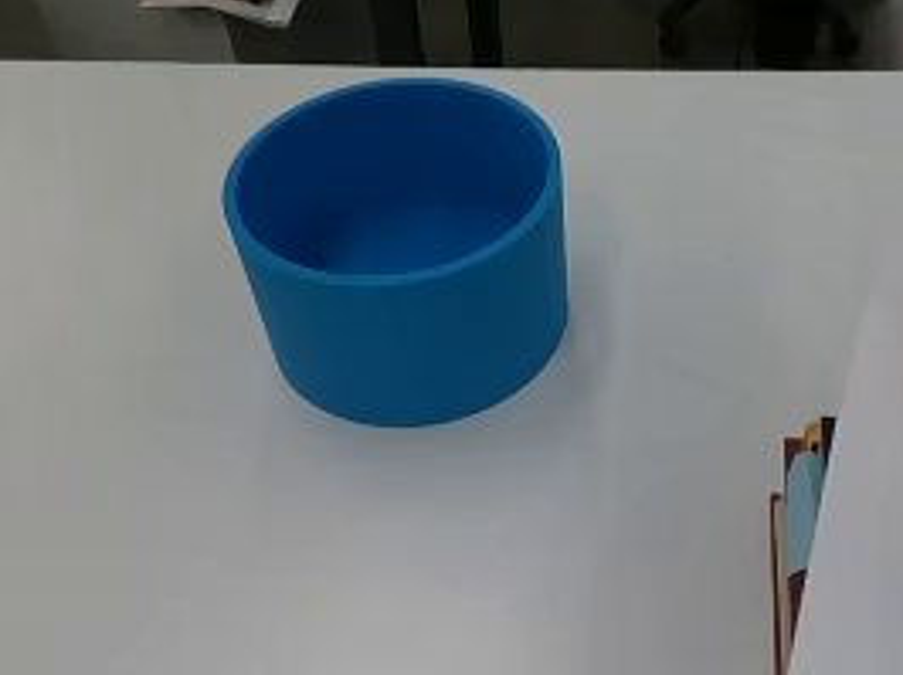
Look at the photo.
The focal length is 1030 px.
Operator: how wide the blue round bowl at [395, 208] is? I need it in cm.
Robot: 15.1 cm
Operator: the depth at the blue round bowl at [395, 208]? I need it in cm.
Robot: 60.5 cm
